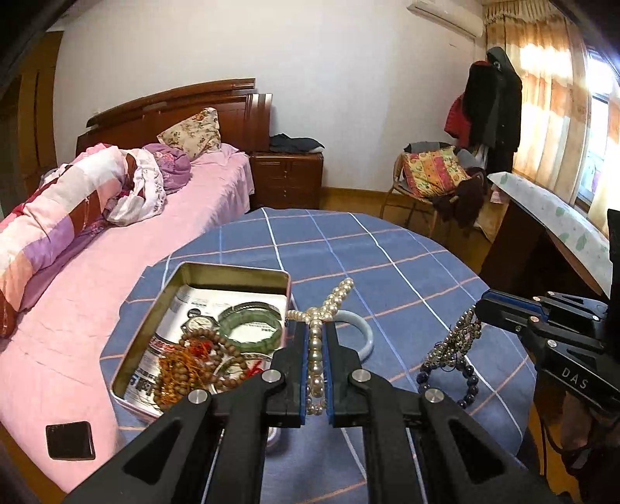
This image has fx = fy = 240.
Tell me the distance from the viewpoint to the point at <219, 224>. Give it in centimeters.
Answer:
around 92.8 cm
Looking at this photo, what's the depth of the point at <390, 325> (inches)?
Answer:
around 11.5 in
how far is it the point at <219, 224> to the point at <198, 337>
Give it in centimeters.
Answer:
around 79.6 cm
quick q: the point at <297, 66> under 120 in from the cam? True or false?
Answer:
true
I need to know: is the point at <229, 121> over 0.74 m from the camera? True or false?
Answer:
true
